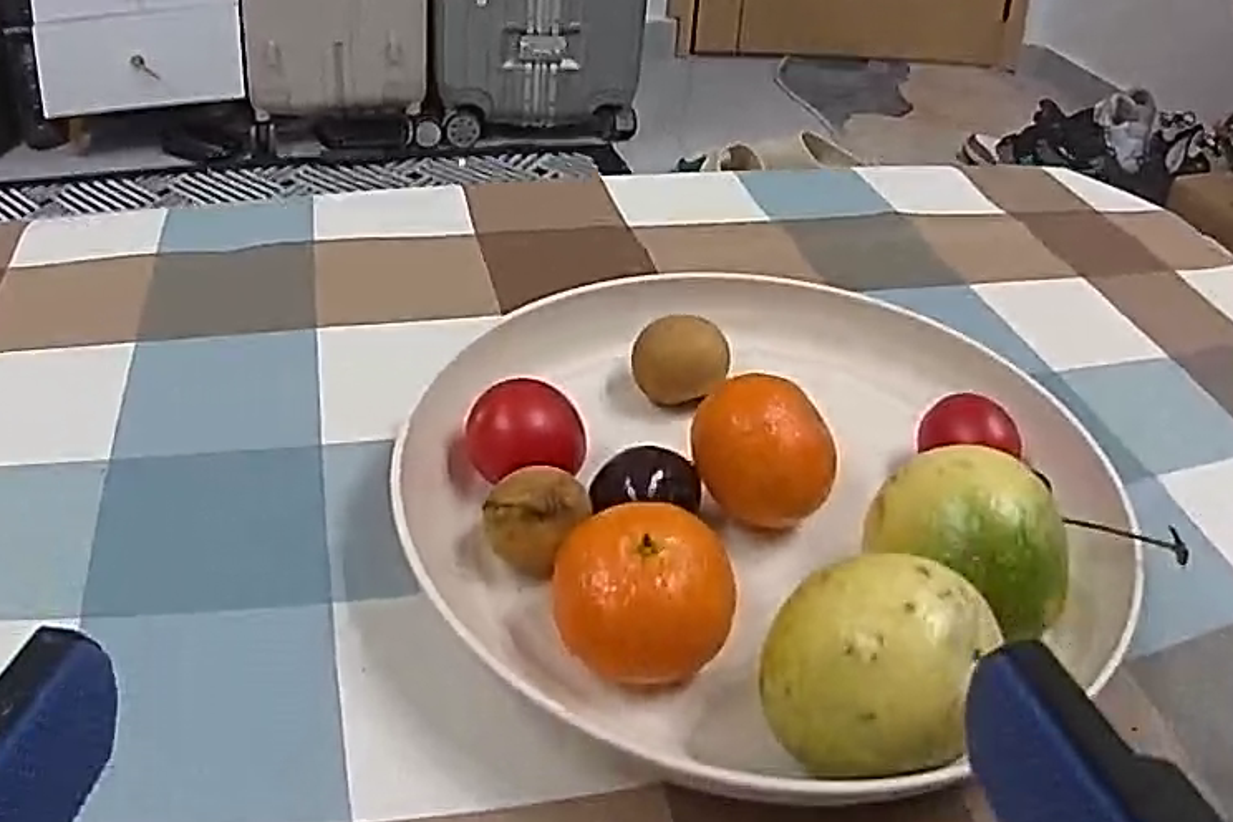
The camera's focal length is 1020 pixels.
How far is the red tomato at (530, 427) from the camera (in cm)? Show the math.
True size ≈ 3.6 cm
Edges: (464, 436), (580, 421)
Size in the image = √((580 - 464)² + (436 - 421)²) = 117 px
Distance from the camera = focal length · true size / size in the image = 1020 · 3.6 / 117 = 31.4 cm
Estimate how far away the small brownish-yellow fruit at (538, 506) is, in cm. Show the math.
True size ≈ 3.0 cm
Edges: (502, 561), (561, 471)
Size in the image = √((561 - 502)² + (561 - 471)²) = 108 px
Distance from the camera = focal length · true size / size in the image = 1020 · 3.0 / 108 = 28.3 cm
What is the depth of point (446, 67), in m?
1.801
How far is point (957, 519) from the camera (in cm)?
24.6
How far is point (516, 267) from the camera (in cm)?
45.6
